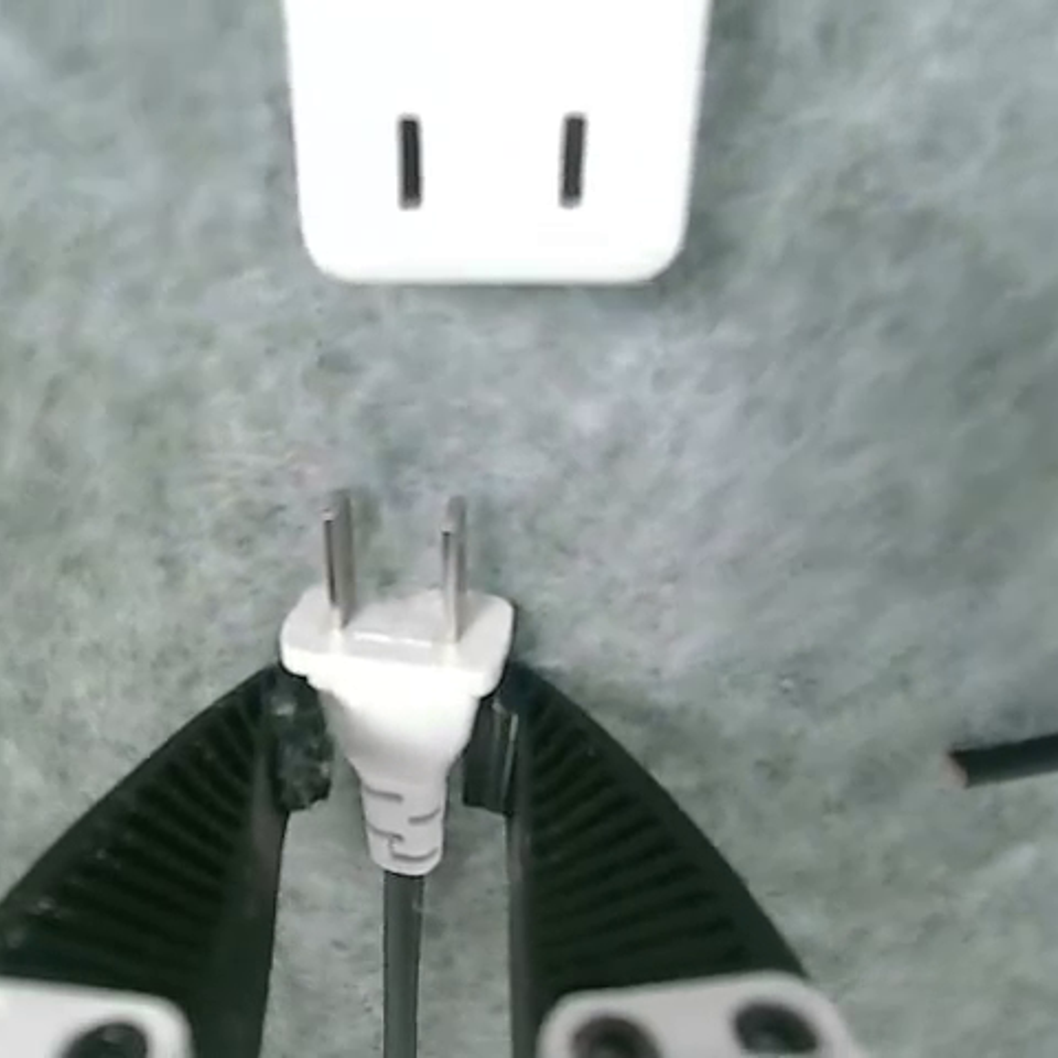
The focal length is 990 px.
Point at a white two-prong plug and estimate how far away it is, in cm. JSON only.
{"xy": [393, 649], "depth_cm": 10.6}
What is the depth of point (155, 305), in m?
0.10
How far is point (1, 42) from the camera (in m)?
0.09
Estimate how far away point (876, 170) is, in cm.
8.6
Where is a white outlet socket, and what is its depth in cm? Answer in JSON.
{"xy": [492, 135], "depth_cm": 7.4}
